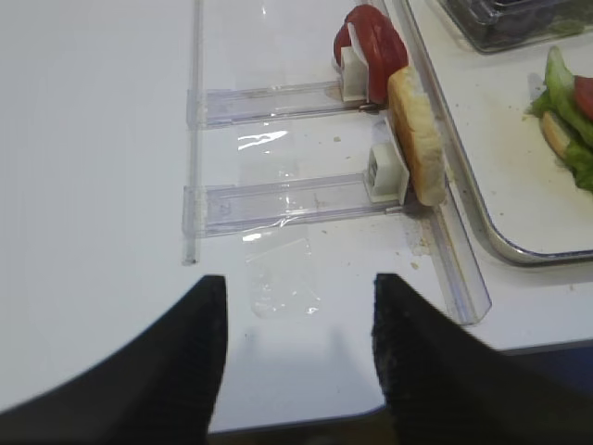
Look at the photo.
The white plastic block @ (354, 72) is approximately 2.0 centimetres in width.
